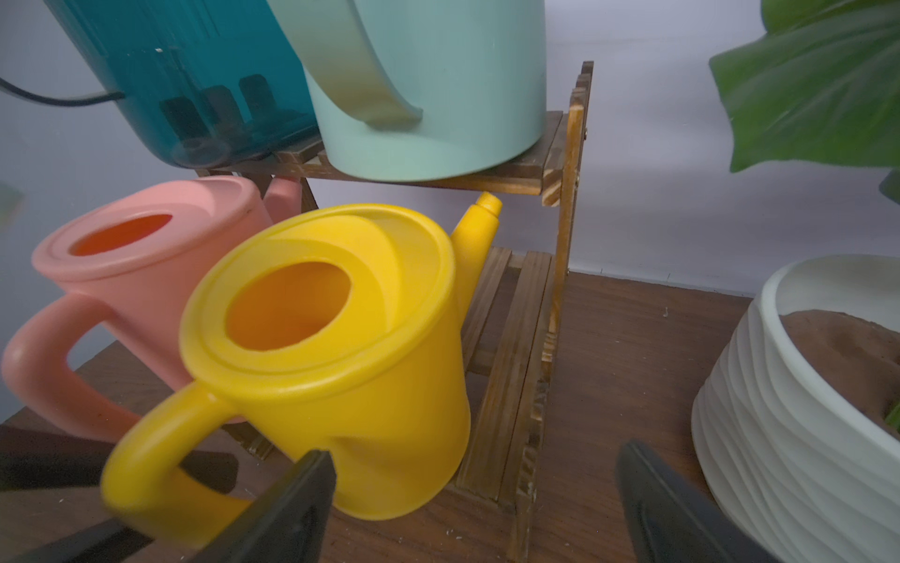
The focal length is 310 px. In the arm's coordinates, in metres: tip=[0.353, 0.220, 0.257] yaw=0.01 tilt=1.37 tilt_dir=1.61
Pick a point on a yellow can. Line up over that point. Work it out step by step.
Yellow can: at (341, 340)
Spot straight below the gripper: below the picture
Error right in the picture ~ -0.036 m
Error up in the picture ~ 0.025 m
Picture right, in the arm's axes = (cos(yaw), sin(yaw)) = (cos(0.01), sin(0.01)) = (1.000, 0.010)
Picture up, in the arm's axes = (-sin(yaw), cos(yaw)) = (-0.010, 1.000)
Move = error right * picture right + error up * picture up = -0.036 * (1.000, 0.010) + 0.025 * (-0.010, 1.000) = (-0.036, 0.025) m
New position = tip + move = (0.353, 0.220) + (-0.036, 0.025) = (0.317, 0.245) m
Length of the move = sqrt((-0.036)**2 + 0.025**2) = 0.044 m
Lined up already (within 0.02 m)? 0.044 >= 0.02, so no
